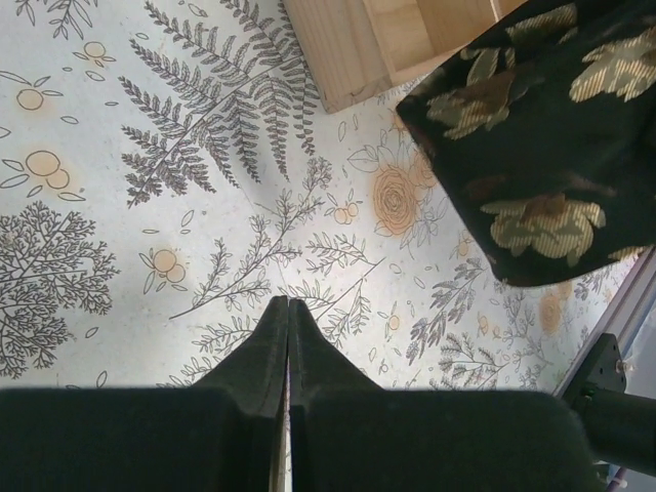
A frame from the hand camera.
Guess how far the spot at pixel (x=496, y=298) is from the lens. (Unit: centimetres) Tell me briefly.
Maybe 35.5 centimeters.
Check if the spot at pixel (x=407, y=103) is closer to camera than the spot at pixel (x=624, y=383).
yep
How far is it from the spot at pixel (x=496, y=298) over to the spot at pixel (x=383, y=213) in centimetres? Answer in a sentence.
They're about 14.0 centimeters apart.
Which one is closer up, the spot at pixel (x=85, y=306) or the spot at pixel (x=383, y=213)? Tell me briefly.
The spot at pixel (x=85, y=306), by the look of it.
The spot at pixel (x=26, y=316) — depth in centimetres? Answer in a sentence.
I'd say 15.2 centimeters.
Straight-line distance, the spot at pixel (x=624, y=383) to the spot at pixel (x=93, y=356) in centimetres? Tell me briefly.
53.0 centimeters
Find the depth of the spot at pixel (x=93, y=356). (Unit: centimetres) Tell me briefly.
Somewhere near 16.6 centimeters.
